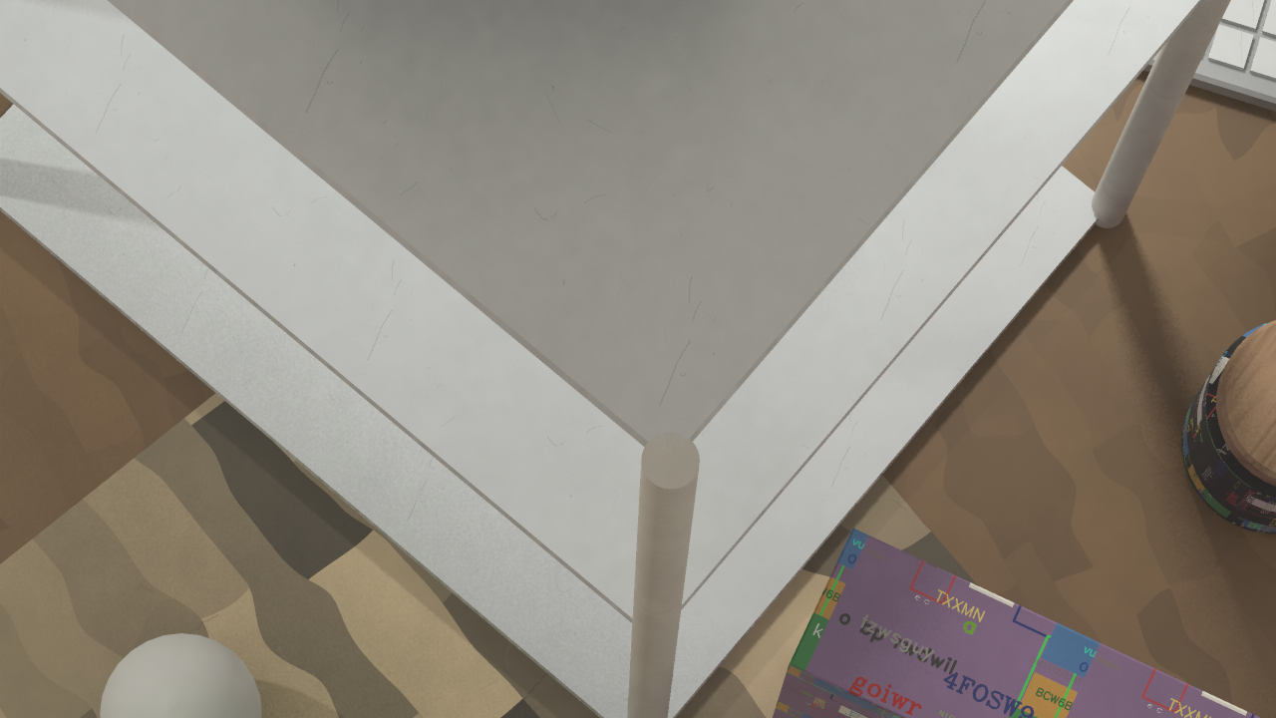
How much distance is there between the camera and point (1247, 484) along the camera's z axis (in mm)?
1638

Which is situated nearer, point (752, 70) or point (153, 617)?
point (752, 70)

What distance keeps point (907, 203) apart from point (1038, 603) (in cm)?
33.7

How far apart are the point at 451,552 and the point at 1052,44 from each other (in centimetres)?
40.0

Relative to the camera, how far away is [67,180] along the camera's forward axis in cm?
173.0

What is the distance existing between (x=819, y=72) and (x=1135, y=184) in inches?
23.17

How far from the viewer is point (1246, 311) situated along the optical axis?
1.734 m

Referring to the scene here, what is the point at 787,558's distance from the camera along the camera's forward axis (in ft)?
5.563

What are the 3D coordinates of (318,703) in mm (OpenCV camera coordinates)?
(-135, 146, 1690)

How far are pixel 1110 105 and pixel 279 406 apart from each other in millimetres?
442

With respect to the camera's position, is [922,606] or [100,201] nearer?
[922,606]

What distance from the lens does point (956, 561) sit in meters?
1.707

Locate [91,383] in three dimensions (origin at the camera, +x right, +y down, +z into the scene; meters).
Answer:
(-0.236, 0.011, 1.721)

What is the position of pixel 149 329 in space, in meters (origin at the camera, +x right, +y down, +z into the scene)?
(-0.210, -0.013, 1.715)

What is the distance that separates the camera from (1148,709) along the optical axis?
1411mm

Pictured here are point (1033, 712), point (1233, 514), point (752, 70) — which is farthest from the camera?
point (1233, 514)

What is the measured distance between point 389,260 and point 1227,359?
0.409 metres

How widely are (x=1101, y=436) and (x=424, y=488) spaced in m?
0.292

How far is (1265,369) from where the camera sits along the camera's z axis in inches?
64.11

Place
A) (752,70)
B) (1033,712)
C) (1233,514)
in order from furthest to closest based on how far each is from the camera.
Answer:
(1233,514), (1033,712), (752,70)

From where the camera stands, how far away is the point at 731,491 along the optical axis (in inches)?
54.81

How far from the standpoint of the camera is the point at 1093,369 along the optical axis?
5.667ft
